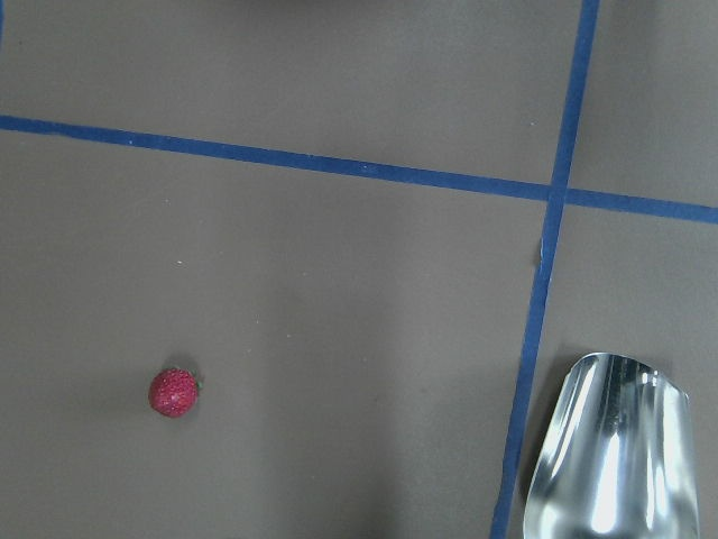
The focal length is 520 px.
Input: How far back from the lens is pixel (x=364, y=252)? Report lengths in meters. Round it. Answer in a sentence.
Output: Pixel (x=364, y=252) has a depth from the camera of 0.34 meters.
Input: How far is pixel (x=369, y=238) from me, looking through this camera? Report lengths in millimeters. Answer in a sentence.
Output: Pixel (x=369, y=238) lies at roughly 341 millimeters from the camera.
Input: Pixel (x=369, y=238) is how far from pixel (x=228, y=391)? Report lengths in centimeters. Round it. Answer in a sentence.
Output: The estimated distance from pixel (x=369, y=238) to pixel (x=228, y=391) is 14 centimeters.
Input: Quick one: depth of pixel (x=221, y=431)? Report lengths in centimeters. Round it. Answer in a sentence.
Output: Looking through the camera, pixel (x=221, y=431) is about 36 centimeters away.
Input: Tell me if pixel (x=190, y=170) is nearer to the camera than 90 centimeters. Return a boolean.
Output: True
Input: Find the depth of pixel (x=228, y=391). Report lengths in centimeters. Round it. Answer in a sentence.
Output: Looking through the camera, pixel (x=228, y=391) is about 36 centimeters away.
